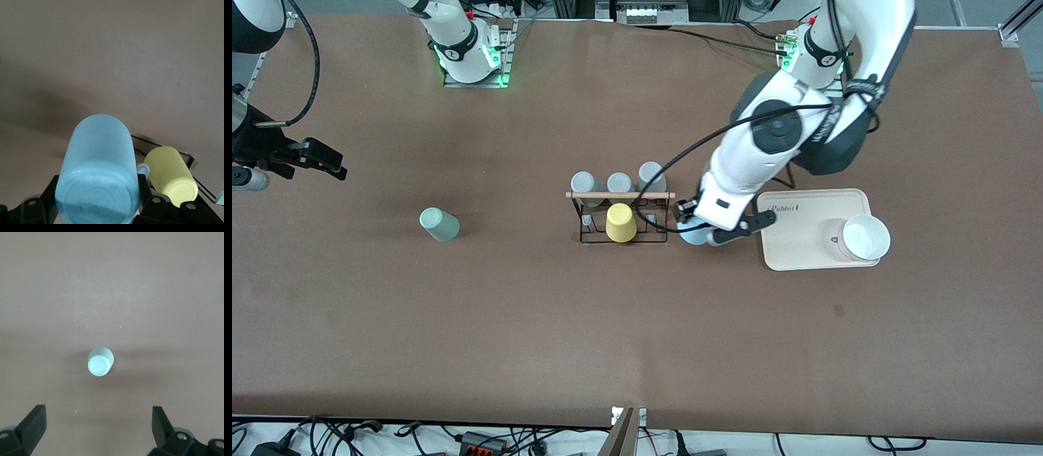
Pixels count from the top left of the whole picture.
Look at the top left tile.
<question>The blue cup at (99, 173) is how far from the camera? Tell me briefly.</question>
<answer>Close to 4 inches.</answer>
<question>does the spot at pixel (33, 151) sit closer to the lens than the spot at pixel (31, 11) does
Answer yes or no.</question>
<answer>No</answer>
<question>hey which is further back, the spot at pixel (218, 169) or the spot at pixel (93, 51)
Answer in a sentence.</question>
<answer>It's the spot at pixel (218, 169).</answer>
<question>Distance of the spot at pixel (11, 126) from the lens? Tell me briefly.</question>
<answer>Somewhere near 15 inches.</answer>
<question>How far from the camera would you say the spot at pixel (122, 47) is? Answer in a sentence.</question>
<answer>I'd estimate 14 inches.</answer>
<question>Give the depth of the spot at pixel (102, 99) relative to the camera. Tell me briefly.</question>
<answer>Roughly 15 inches from the viewpoint.</answer>
